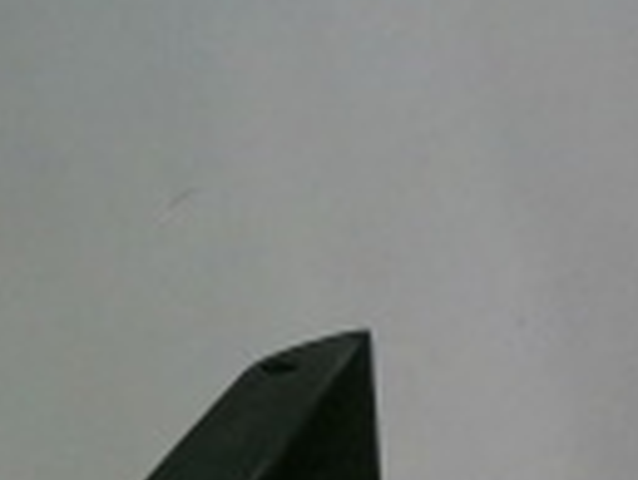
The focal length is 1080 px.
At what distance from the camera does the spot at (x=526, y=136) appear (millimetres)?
Approximately 238 millimetres.

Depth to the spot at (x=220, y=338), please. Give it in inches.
Roughly 9.9 inches from the viewpoint.

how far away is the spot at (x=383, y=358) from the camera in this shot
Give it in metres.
Around 0.247 metres.

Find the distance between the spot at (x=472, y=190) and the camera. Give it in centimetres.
Looks like 24.0 centimetres.

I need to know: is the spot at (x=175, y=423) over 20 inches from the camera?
Nope

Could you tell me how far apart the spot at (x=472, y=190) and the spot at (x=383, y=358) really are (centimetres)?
Best guess: 4.3 centimetres.

